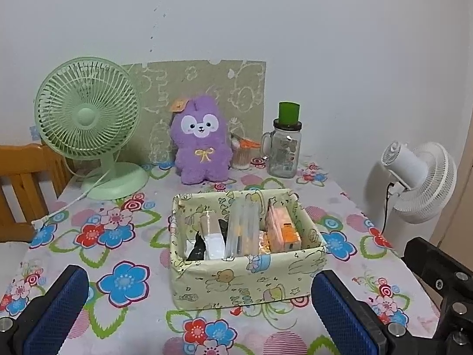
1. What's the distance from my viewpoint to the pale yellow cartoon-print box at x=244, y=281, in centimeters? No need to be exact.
It's roughly 31 centimeters from the lens.
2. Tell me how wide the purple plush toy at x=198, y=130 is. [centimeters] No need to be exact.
I'd put it at 12 centimeters.
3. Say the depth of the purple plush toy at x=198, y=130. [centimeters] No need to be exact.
It's 63 centimeters away.
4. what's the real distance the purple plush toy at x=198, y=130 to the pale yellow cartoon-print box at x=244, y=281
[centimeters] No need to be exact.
About 41 centimeters.
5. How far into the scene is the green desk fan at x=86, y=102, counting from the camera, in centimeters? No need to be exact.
About 45 centimeters from the camera.
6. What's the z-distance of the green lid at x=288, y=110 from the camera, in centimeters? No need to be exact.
Close to 59 centimeters.
